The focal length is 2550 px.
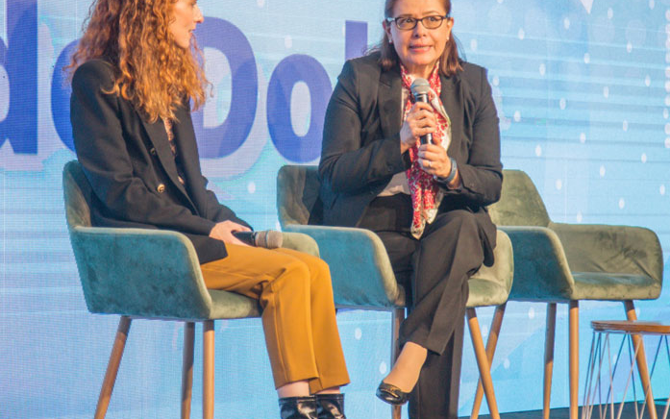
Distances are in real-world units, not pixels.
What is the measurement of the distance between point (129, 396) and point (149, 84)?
4.75ft

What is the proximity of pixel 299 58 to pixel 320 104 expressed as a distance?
0.22 meters

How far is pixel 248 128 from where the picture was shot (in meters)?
7.76

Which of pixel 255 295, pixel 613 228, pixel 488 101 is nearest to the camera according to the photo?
pixel 255 295

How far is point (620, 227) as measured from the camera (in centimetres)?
856

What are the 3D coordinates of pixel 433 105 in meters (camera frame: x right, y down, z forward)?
(0.27, -0.28, 6.90)

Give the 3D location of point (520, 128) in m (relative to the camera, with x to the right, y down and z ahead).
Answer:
(0.67, -0.29, 9.17)

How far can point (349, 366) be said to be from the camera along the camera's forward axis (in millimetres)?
8274

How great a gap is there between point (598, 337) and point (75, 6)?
177 cm

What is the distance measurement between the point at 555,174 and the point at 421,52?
8.50 feet

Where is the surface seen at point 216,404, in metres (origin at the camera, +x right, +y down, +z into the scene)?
(-0.35, 0.58, 7.64)

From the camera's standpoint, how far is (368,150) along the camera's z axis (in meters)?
6.65

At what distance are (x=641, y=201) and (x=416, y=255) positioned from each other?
142 inches

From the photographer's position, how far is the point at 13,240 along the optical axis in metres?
6.77

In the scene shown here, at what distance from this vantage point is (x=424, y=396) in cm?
662

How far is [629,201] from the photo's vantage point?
32.6ft

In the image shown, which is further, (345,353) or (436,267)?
(345,353)

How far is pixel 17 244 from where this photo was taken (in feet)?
22.3

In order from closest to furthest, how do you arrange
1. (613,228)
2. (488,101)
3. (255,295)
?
(255,295), (488,101), (613,228)

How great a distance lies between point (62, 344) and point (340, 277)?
0.82 m

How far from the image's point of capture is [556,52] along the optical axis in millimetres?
9395

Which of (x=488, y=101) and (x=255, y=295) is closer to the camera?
(x=255, y=295)
